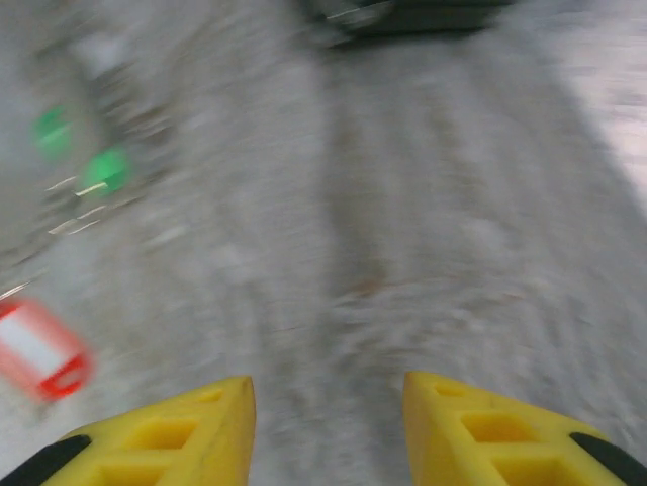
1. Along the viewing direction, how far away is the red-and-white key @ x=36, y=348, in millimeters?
Depth: 165 millimeters.
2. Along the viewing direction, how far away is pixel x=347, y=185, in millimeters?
Depth: 263 millimeters.
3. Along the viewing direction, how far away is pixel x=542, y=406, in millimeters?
Depth: 295 millimeters.
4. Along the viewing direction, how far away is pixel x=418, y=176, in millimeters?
Depth: 296 millimeters.
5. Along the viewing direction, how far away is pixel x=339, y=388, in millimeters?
Depth: 224 millimeters.
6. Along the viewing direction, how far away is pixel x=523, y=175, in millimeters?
Depth: 360 millimeters.
